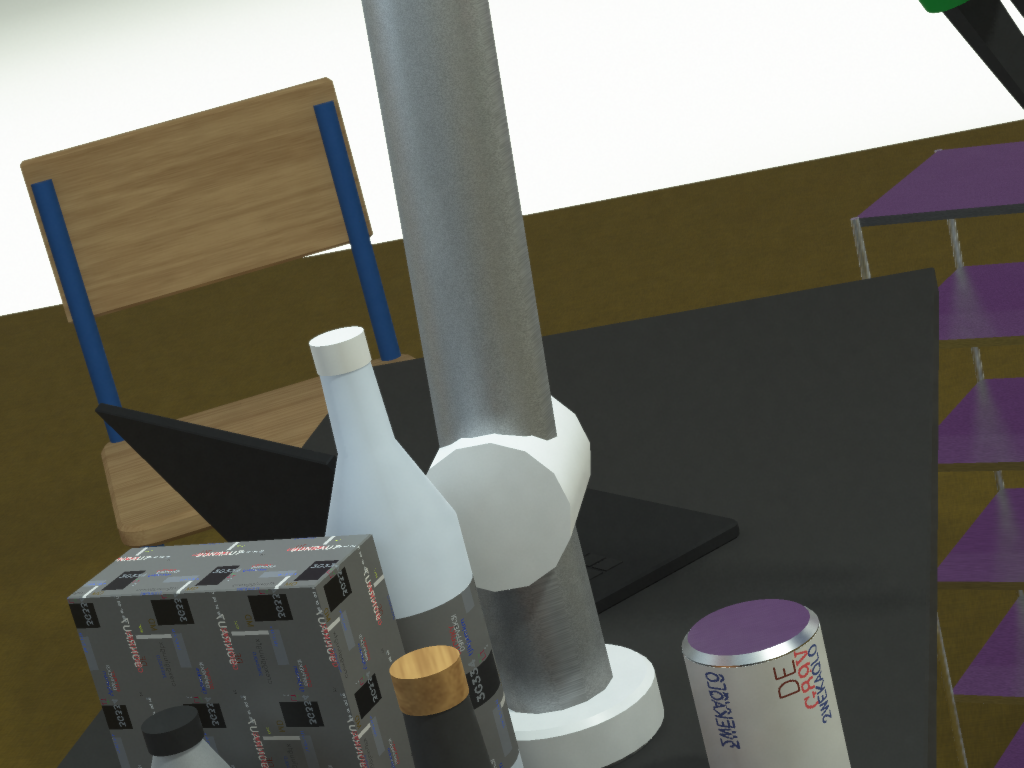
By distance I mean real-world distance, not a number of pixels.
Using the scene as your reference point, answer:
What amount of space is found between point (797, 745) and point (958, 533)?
203.9 cm

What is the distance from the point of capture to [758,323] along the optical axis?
2.057m

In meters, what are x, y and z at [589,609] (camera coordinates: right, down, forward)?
(0.046, 0.134, 1.290)

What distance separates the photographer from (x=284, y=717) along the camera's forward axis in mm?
1138

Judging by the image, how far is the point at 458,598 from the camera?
1185 mm

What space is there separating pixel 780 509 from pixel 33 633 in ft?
7.505

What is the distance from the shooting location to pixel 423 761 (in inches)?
35.62

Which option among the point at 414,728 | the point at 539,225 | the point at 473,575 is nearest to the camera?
the point at 414,728

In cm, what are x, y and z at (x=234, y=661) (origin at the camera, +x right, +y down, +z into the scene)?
(-14.5, 14.5, 113.8)

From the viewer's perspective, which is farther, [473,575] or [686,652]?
[473,575]

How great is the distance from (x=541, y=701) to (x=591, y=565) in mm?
273

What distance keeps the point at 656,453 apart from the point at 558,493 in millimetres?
562

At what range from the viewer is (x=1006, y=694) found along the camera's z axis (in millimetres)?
2319

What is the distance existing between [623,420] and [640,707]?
2.022ft

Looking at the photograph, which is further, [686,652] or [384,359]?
[384,359]

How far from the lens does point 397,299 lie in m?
5.223

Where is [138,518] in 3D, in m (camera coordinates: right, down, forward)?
(-0.440, 0.158, 2.566)

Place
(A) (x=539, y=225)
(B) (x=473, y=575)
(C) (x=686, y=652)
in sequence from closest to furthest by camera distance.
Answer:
(C) (x=686, y=652)
(B) (x=473, y=575)
(A) (x=539, y=225)

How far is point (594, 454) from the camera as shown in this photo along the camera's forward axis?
1.814 metres

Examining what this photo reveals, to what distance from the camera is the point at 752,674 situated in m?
1.122

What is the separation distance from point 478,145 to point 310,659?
0.294 meters

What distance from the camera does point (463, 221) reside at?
1.198m
